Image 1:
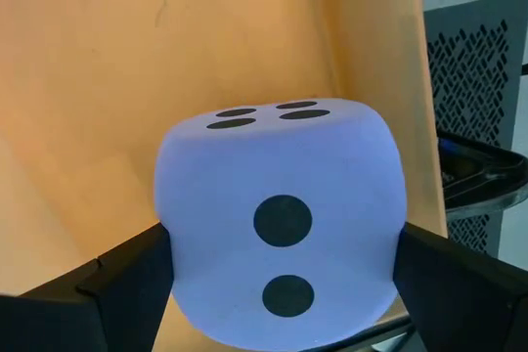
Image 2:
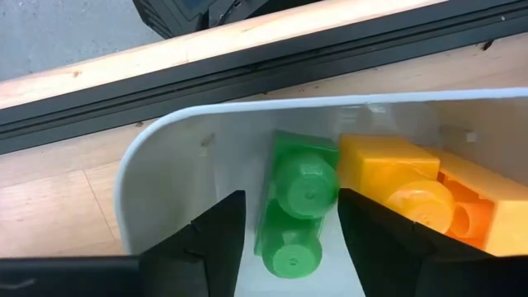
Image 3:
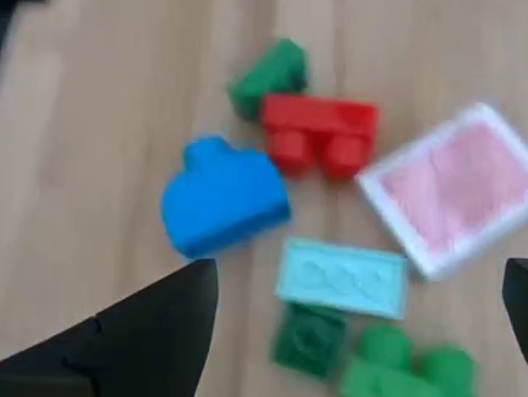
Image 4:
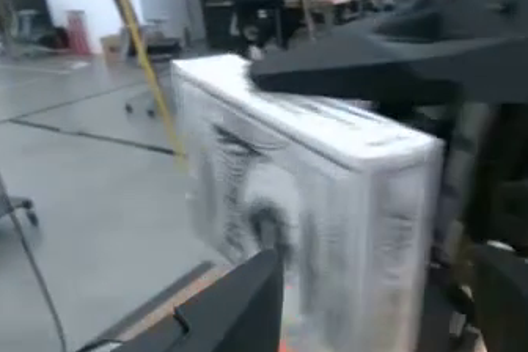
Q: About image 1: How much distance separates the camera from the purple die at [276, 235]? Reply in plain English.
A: 9.1cm from the camera.
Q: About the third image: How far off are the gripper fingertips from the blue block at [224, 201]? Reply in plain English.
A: About 14.3cm straight-line.
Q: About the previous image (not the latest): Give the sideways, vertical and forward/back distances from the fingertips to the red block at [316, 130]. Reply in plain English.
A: To get to the red block at [316, 130]: 1.0cm to the left, 0.1cm up and 15.5cm forward.
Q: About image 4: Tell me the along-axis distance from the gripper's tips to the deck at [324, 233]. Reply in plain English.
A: 0.5cm from the fingertips.
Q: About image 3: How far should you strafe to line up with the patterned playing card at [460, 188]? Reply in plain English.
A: That's 6.8cm to the right.
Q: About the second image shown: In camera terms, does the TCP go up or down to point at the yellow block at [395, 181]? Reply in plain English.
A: Up, toward the yellow block at [395, 181].
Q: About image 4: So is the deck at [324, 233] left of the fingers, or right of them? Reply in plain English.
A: I'd say left.
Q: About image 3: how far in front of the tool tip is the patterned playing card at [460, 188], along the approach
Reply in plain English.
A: Close to 14.3cm.
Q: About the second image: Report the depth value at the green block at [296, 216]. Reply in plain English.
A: Estimated at 11.0cm.
